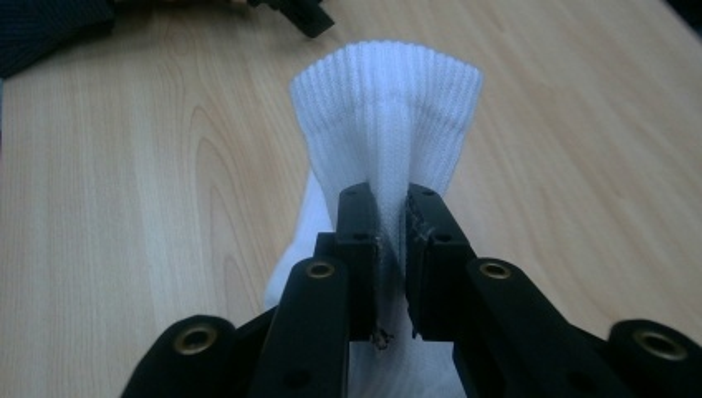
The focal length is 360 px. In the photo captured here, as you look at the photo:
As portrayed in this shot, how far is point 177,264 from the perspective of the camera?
21.6 cm

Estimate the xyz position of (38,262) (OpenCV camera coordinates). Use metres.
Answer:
(-0.182, 0.037, 0.208)

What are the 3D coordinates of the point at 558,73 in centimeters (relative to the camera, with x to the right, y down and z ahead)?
(18.4, -11.0, 31.6)

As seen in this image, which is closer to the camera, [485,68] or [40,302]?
[40,302]

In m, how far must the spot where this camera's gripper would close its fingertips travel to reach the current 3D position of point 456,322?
0.042

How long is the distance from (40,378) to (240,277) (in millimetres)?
110

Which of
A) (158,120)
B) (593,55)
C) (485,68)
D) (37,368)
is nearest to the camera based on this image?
(37,368)

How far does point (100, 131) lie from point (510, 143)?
299 millimetres

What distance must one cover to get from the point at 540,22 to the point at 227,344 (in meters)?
0.398

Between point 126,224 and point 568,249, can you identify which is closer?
point 126,224

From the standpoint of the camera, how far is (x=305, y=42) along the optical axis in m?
0.300

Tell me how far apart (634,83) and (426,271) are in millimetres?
361

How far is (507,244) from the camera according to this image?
0.244 m

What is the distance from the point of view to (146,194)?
0.761 feet

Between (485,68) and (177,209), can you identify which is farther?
(485,68)

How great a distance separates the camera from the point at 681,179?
0.281 m

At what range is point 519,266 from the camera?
23.9cm

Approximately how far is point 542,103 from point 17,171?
386mm

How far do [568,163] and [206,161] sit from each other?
0.270 m

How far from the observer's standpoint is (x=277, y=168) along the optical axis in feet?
0.818

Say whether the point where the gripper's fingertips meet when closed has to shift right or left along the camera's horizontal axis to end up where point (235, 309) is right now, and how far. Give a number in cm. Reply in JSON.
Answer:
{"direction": "left", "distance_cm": 7.6}

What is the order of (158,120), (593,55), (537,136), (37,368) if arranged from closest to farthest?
(37,368) < (158,120) < (537,136) < (593,55)

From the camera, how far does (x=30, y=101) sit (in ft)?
0.823

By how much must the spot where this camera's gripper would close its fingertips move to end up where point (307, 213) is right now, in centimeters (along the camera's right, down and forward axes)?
(-3.7, 0.3, 12.4)

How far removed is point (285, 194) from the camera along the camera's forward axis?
24.2 cm

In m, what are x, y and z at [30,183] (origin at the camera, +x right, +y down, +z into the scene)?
(-0.203, -0.010, 0.227)

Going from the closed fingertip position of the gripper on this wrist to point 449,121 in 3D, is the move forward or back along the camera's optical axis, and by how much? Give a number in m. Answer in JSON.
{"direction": "forward", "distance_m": 0.018}
